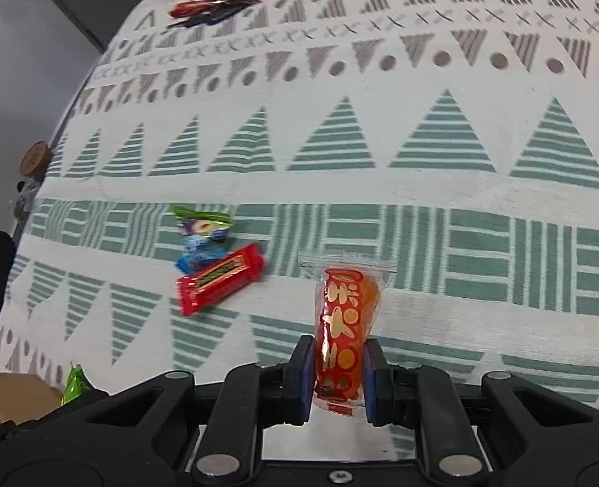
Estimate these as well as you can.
How far are pixel x=415, y=482 and pixel x=212, y=99 from each other? (Unit: cm)

Pixel x=415, y=482 and pixel x=212, y=99 are 40.5 cm apart.

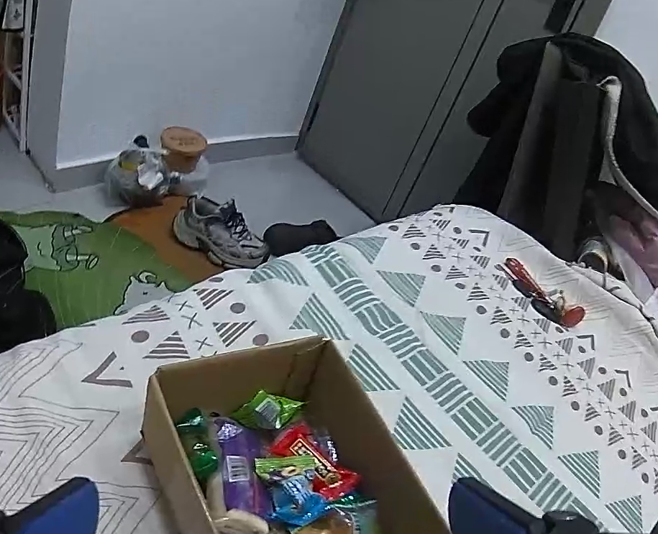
How far are pixel x=104, y=108 and pixel x=372, y=113 from each other? (Unit: cm)

Pixel x=104, y=108 and pixel x=372, y=113 are 84.7 cm apart.

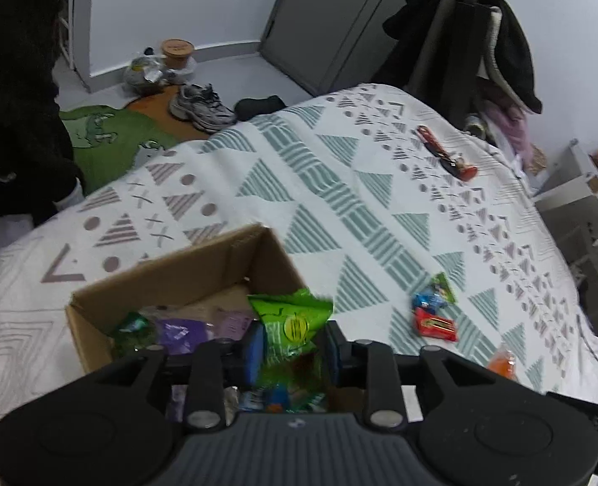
How far are pixel x=172, y=369 and pixel x=526, y=289 from each other? (Unit: cm)

Pixel x=172, y=369 and pixel x=526, y=289 are 59.9 cm apart.

